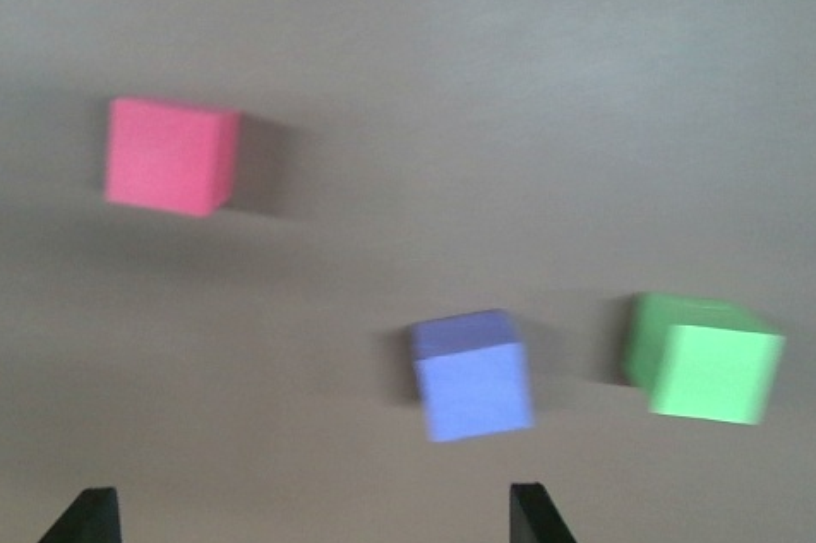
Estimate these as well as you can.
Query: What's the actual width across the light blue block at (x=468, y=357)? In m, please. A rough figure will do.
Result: 0.06 m or so.
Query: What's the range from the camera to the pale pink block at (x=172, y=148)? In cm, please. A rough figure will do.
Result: About 37 cm.
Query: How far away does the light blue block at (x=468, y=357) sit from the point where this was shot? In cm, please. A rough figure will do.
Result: 40 cm or so.
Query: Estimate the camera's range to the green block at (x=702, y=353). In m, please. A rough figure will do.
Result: Maybe 0.39 m.
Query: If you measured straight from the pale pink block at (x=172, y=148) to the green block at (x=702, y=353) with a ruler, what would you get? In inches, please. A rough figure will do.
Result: 13 in or so.
